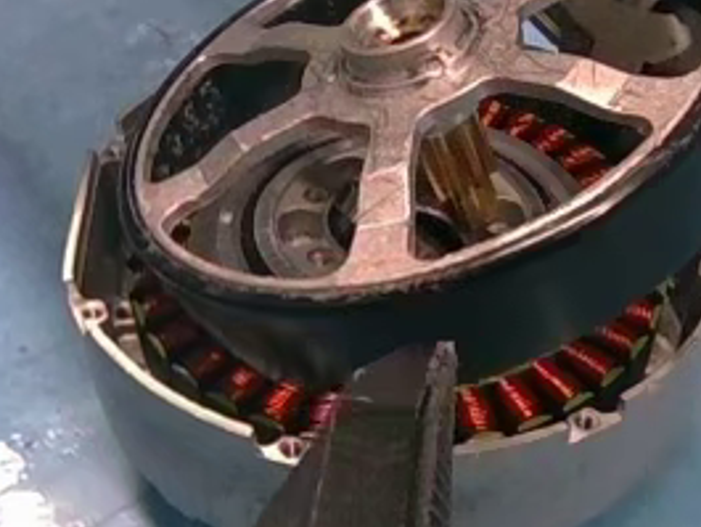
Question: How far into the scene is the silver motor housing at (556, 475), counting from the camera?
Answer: 12.5 centimeters

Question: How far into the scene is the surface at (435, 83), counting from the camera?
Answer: 13.1 centimeters

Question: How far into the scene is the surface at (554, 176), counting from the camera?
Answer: 12.6 centimeters

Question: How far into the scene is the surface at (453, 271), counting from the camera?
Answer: 10.4 centimeters

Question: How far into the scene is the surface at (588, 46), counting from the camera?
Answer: 14.4 centimeters

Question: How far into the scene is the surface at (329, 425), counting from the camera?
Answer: 8.2 centimeters

